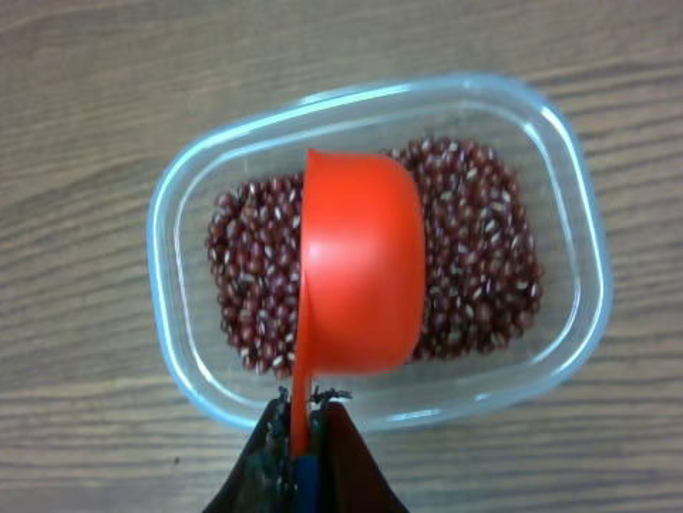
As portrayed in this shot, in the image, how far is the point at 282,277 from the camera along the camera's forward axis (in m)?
0.199

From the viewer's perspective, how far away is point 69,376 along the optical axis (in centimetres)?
24.6

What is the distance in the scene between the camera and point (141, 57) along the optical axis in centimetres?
25.8

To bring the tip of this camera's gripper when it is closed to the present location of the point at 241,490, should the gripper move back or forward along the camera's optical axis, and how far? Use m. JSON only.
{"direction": "back", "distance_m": 0.036}

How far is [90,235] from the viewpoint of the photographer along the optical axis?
252 mm

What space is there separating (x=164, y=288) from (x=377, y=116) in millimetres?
102

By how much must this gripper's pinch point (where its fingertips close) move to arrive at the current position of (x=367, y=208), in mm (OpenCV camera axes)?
(11, -44, 3)

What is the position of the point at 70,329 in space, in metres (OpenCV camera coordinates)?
(-0.151, 0.041, 0.249)

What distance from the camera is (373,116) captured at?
172mm

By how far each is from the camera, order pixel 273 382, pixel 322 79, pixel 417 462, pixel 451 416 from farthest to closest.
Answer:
pixel 322 79
pixel 417 462
pixel 273 382
pixel 451 416

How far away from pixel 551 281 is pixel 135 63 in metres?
0.245

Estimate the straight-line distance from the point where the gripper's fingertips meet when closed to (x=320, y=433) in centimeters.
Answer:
1.7

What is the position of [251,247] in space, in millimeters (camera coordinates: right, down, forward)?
(-40, -4, 201)

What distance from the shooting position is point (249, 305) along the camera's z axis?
20.0cm

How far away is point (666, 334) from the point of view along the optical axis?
0.713 feet

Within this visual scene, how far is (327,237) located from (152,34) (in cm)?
23.1

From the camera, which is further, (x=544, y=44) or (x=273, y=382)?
(x=544, y=44)

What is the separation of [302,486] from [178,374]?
110mm

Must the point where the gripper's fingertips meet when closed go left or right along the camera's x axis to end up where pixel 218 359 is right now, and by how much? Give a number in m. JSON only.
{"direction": "left", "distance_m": 0.045}

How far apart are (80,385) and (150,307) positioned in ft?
0.193

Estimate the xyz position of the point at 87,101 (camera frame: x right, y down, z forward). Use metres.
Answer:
(-0.148, -0.090, 0.260)

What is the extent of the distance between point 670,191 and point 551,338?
11.2 centimetres

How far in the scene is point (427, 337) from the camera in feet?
0.643

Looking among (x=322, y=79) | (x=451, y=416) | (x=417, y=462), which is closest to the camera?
(x=451, y=416)

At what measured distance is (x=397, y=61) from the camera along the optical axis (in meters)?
0.242

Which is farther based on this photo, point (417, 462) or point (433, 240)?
point (417, 462)

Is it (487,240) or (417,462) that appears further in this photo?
(417,462)
